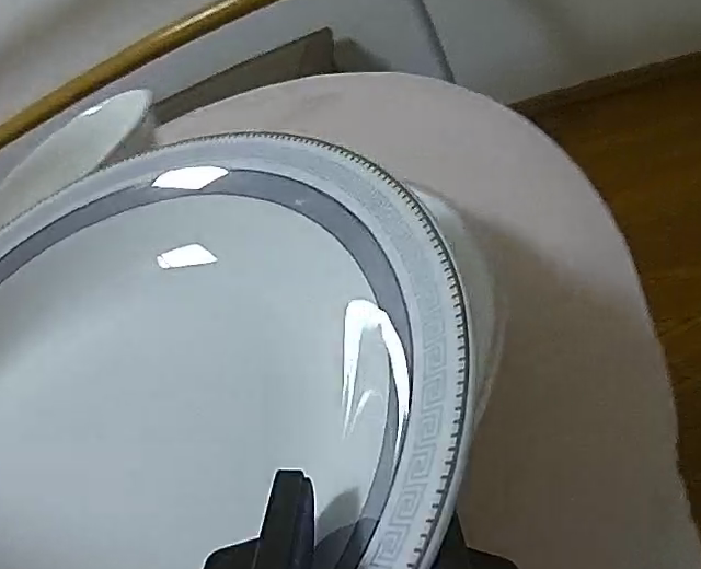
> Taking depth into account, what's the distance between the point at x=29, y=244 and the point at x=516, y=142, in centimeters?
20.7 centimeters.
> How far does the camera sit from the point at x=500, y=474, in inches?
7.1 inches.
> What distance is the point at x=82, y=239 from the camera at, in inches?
8.9 inches.
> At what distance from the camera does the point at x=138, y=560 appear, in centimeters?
16.0 centimeters.
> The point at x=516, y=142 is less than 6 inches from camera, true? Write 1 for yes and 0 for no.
0
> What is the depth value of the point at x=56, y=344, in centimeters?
22.1 centimeters.
